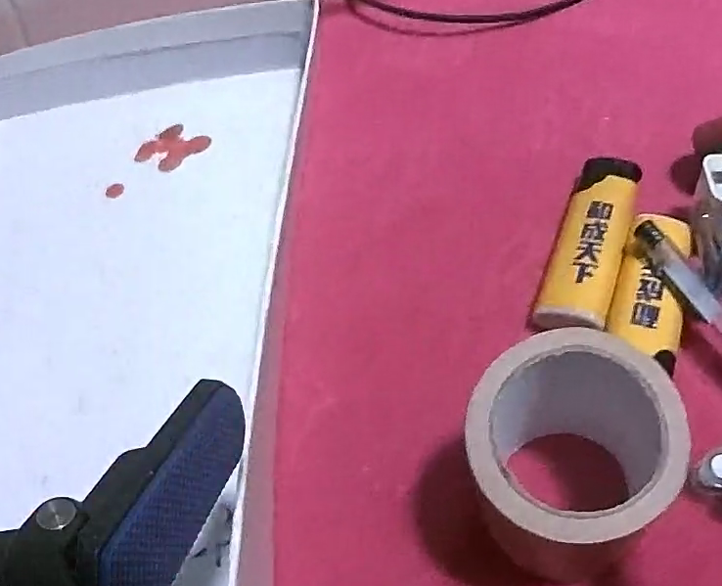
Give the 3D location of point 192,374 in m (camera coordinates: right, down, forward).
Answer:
(-0.058, 0.028, 0.199)

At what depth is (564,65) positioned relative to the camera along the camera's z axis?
0.920ft

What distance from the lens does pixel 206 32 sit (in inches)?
11.83

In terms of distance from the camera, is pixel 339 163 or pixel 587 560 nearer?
pixel 587 560

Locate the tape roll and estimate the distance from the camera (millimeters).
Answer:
(576, 454), 159 millimeters

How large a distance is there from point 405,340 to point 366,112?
0.129 meters

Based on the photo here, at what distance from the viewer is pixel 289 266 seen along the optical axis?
211mm

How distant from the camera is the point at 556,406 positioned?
0.485 ft

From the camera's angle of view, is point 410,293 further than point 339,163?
No

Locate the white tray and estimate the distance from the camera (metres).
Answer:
[40,253], 0.249 metres

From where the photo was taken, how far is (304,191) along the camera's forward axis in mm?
248

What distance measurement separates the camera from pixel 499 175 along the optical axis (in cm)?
23.6

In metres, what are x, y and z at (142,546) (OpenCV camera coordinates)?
(-0.034, 0.038, 0.082)

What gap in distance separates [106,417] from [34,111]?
0.239 metres

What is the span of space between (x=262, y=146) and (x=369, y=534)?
181 mm

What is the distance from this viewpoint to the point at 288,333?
20.4cm

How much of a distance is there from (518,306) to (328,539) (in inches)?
3.81

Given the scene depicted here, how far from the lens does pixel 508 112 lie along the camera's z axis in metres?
0.261

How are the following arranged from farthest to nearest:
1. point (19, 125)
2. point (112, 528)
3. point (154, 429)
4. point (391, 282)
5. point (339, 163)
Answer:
point (19, 125)
point (339, 163)
point (391, 282)
point (154, 429)
point (112, 528)
